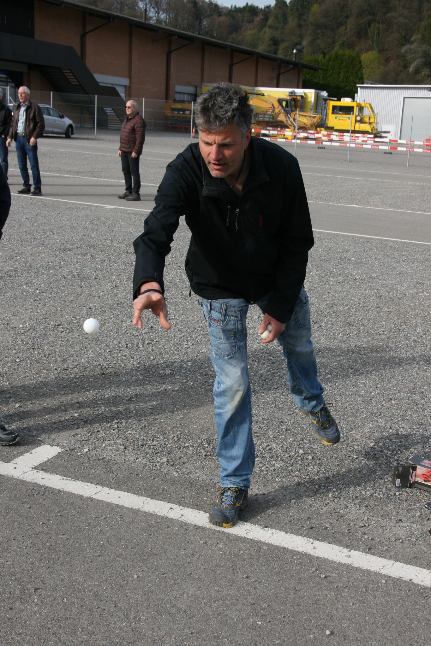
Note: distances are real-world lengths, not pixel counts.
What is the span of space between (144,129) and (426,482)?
10921 millimetres

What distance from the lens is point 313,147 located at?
33.8 meters

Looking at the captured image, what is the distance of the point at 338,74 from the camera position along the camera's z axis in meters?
77.9

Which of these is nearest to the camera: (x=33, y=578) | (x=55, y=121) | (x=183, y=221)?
(x=33, y=578)

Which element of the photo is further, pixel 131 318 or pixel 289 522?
pixel 131 318

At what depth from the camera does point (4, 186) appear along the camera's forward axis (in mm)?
3754

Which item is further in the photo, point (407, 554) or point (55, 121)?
point (55, 121)

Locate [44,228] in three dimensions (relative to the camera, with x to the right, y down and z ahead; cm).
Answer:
(-283, -156, 977)

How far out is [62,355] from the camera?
4969 mm

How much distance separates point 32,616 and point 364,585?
137cm

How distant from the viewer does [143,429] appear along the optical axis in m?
3.85

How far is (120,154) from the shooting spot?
1261 centimetres

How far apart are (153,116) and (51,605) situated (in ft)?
131

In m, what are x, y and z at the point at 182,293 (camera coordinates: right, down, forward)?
(-0.39, -0.34, 6.90)

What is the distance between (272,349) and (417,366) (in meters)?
1.23

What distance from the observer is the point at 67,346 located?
5180mm

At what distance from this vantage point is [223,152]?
254cm

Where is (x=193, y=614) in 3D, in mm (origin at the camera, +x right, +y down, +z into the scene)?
(-89, 1155, 2340)

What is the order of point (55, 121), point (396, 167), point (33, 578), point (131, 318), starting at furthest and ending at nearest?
point (55, 121) > point (396, 167) > point (131, 318) > point (33, 578)

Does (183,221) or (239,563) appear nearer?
(239,563)

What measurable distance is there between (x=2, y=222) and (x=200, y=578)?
8.12 feet

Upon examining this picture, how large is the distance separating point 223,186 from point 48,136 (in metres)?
30.9

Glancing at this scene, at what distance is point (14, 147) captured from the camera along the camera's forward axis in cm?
2388
